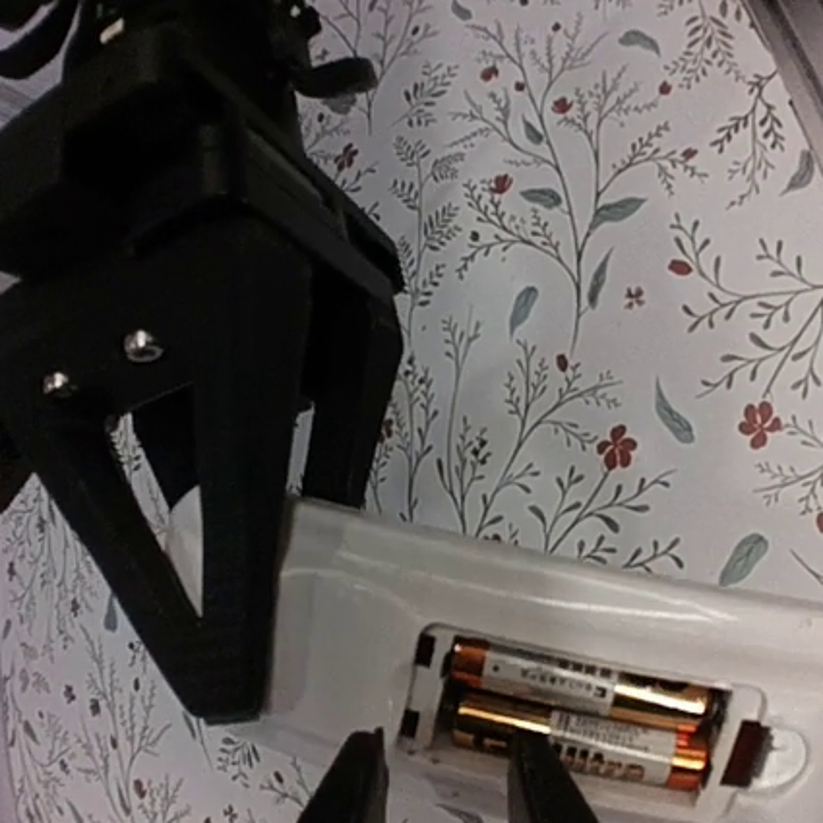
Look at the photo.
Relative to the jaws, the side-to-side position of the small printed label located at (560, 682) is 18 millimeters to the right.
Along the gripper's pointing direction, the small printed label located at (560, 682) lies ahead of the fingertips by 9 millimeters.
